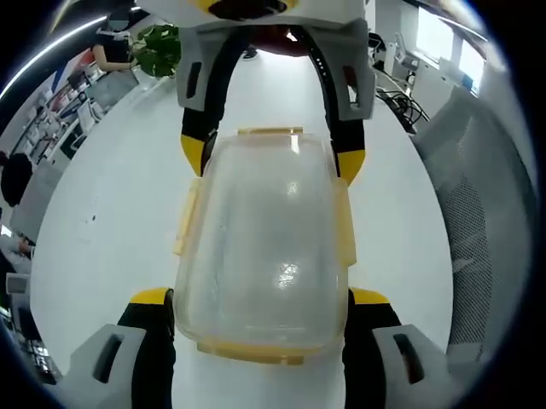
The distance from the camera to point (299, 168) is 16.8 cm.
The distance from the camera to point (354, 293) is 9.8 cm.
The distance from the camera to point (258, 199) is 15.9 cm.
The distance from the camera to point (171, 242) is 19.2 cm.
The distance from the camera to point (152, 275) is 17.3 cm.
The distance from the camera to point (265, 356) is 8.9 cm.
